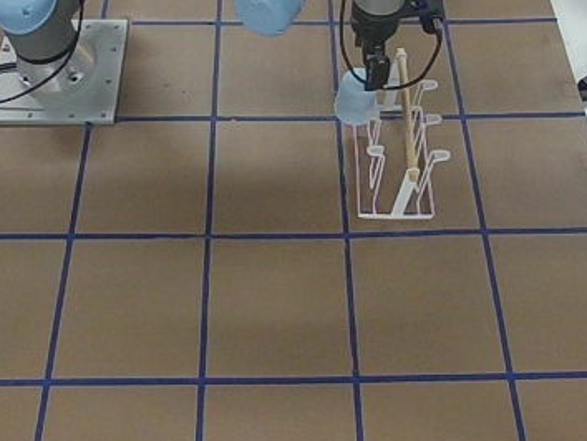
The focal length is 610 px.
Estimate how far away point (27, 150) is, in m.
1.151
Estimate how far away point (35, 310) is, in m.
1.003
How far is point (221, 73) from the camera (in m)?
1.236
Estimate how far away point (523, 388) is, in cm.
93.5
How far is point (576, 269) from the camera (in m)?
1.028
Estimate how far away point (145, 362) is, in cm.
96.1
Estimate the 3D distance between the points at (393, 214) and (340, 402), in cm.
32.3
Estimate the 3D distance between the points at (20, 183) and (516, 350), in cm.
89.4
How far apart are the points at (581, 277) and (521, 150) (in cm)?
25.1
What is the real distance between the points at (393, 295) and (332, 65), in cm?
48.0
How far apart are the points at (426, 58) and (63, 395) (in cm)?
90.7
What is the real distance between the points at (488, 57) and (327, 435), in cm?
79.1
